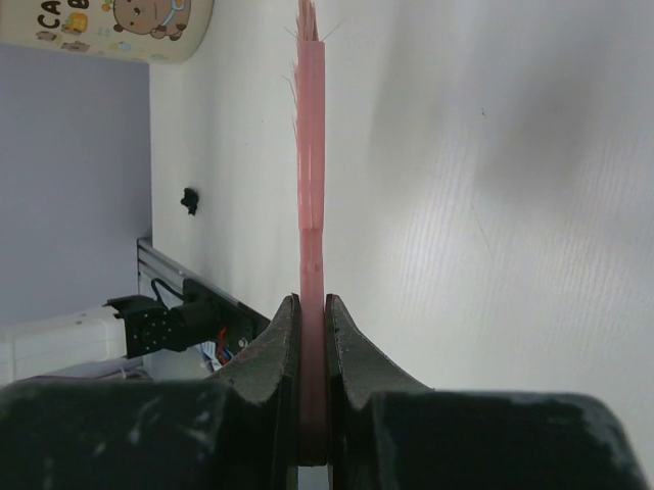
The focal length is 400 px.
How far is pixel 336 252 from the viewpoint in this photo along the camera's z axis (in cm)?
42.6

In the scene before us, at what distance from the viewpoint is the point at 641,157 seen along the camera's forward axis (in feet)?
0.78

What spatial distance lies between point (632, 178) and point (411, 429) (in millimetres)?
281

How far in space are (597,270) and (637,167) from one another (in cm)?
6.7

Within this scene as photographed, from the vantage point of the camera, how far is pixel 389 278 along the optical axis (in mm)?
382

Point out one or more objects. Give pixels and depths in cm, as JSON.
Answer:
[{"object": "brush", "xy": [310, 153], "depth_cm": 14.2}]

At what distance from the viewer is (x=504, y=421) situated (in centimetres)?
3.4

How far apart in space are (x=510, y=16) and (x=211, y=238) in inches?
18.66

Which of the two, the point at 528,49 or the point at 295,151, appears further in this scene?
the point at 295,151

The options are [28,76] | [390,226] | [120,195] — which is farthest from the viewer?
[120,195]

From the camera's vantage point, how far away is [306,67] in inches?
5.57

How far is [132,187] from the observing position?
30.57 inches

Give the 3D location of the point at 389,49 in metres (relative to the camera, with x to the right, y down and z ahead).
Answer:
(0.055, -0.174, 0.348)

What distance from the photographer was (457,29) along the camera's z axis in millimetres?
305

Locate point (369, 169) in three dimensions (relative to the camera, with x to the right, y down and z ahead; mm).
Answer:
(40, -75, 382)

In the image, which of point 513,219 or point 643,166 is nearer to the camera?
point 643,166

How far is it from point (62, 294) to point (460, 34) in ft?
2.55

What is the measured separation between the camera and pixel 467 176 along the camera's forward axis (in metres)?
0.32
